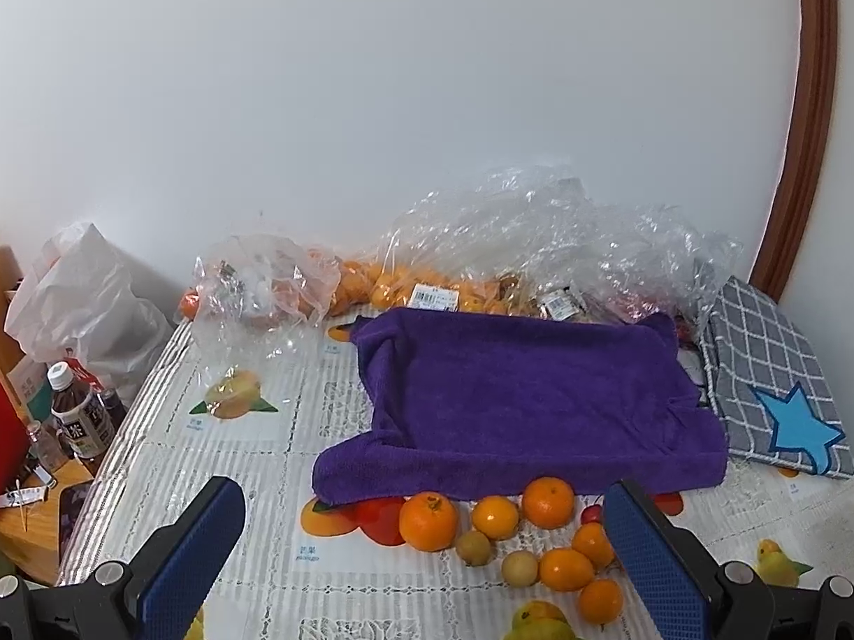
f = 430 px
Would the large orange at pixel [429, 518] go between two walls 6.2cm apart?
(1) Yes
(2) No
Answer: 1
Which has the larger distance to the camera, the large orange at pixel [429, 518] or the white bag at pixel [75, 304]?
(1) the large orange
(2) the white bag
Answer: 2
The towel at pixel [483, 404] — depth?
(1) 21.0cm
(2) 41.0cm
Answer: 2
